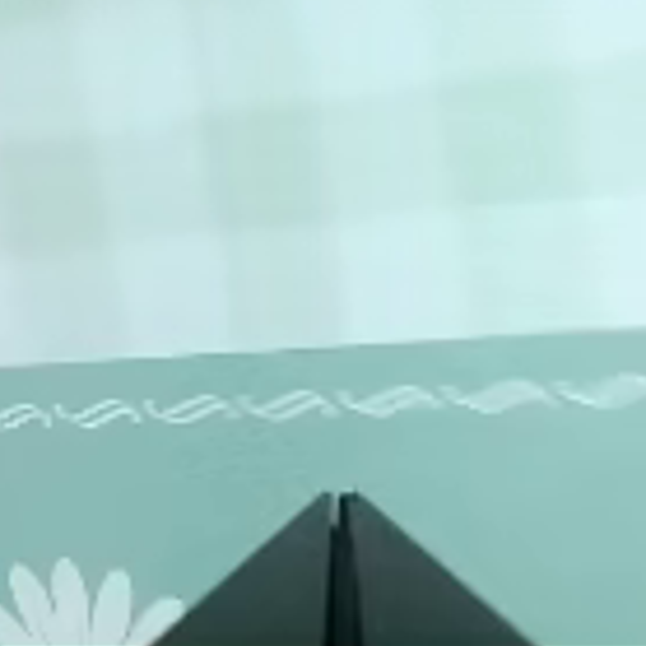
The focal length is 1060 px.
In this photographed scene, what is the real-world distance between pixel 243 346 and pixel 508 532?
0.11 meters

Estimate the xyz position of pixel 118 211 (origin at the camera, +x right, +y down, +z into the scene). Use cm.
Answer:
(-7.2, -3.9, 37.6)

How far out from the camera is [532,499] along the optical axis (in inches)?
13.50

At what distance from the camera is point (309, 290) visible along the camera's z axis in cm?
35.8

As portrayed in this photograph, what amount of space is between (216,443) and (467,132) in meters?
0.14

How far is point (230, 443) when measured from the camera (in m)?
0.37

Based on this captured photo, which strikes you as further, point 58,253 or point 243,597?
point 58,253

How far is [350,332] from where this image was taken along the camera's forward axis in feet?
1.16

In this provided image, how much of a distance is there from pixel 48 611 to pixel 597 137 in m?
0.26

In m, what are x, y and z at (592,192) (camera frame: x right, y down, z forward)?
(0.083, -0.040, 0.328)

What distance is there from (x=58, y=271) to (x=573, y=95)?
189mm

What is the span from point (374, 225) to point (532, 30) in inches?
3.08

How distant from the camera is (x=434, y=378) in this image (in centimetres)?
34.8

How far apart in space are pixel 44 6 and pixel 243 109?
8.4 cm

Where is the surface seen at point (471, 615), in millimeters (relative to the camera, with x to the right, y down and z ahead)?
(20, 39, 141)

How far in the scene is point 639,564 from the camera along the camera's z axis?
336 mm

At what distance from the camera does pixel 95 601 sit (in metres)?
0.39

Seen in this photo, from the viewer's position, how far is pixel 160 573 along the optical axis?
1.260ft

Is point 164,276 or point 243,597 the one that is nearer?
point 243,597

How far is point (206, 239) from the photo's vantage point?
367 millimetres
